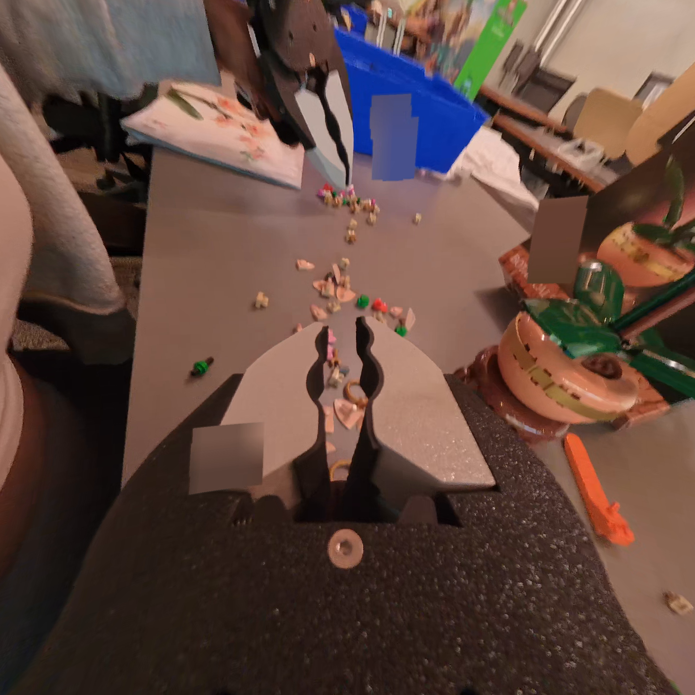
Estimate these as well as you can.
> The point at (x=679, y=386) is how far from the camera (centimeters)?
around 14.2 cm
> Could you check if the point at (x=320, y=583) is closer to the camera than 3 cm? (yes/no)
no
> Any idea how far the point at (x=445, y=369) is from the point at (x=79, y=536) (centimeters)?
around 25.5 cm
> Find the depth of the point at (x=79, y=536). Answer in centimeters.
around 16.2 cm
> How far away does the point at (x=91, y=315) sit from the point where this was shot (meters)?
around 0.228 m
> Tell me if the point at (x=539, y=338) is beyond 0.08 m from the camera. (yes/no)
yes
